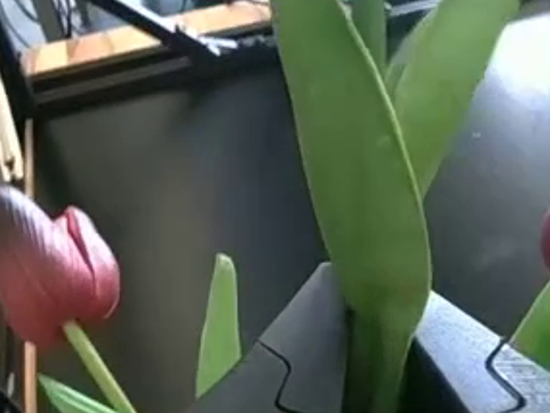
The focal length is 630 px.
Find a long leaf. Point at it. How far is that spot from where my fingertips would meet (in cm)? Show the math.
Where the fingertips would meet: pixel (371, 297), depth: about 10.9 cm
Long leaf: pixel (356, 159), depth: about 8.6 cm
Forward = object depth - fingertip depth = 8.6 - 10.9 = -2.3 cm
Right of the fingertips: about -0.4 cm
Down from the fingertips: about -2.3 cm
Total distance = sqrt(forward^2 + right^2 + down^2) = sqrt((-2.3)^2 + (-0.4)^2 + (-2.3)^2) = 3.3 cm
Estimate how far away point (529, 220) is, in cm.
53.6
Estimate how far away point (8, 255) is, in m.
0.16
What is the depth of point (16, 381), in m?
0.45
